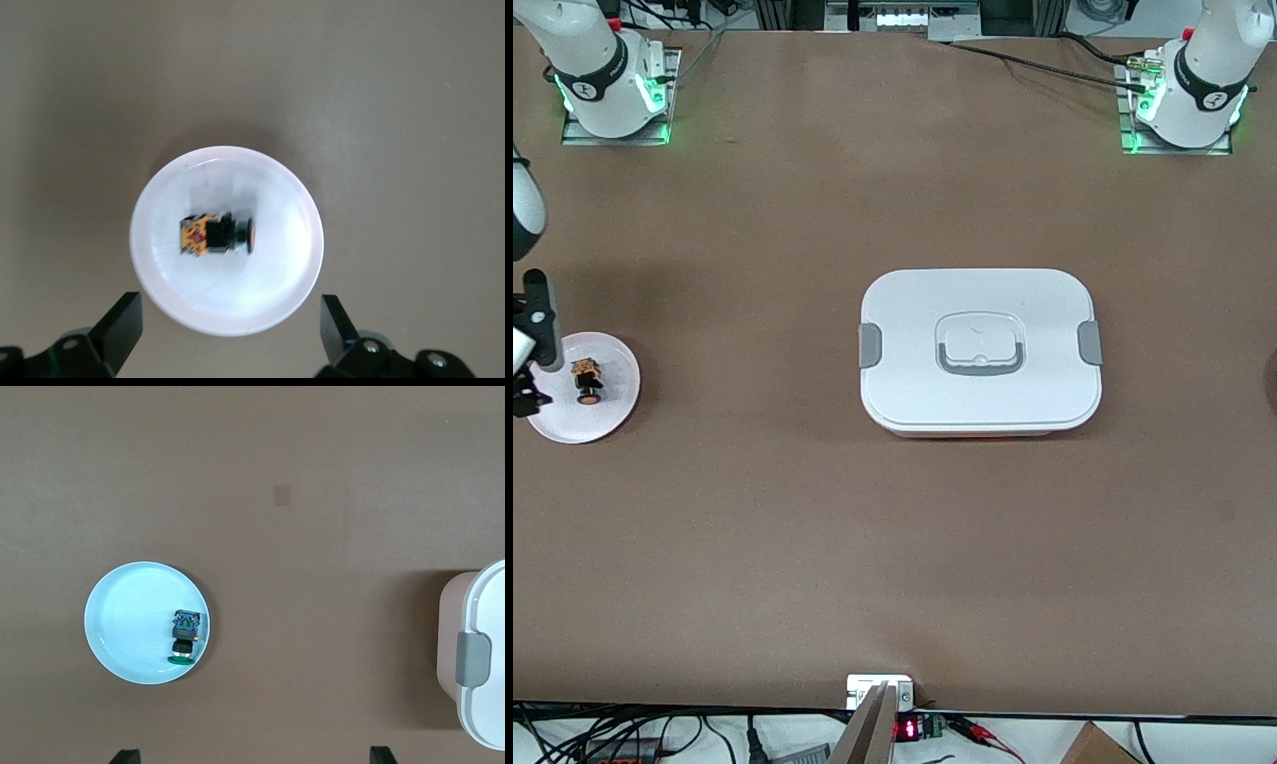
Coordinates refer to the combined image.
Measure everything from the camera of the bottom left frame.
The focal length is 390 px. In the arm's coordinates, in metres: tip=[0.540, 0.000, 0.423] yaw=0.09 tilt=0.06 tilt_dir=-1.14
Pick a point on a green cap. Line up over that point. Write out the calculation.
Green cap: pixel (185, 635)
Going straight down, the gripper lands at: (271, 610)
Error right in the picture ≈ -0.123 m
Error up in the picture ≈ -0.030 m
Picture right, in the arm's axes = (cos(yaw), sin(yaw)) = (cos(0.09), sin(0.09)) = (0.996, 0.090)
Picture up, in the arm's axes = (-sin(yaw), cos(yaw)) = (-0.090, 0.996)
Move = error right × picture right + error up × picture up = -0.123 × (0.996, 0.090) + (-0.030) × (-0.090, 0.996) = (-0.120, -0.041) m
New position = tip + move = (0.540, 0.000) + (-0.120, -0.041) = (0.420, -0.041) m
Length of the move = √((-0.120)² + (-0.041)²) = 0.127 m
Lined up to begin with (within 0.02 m)? 0.127 ≥ 0.02, so no
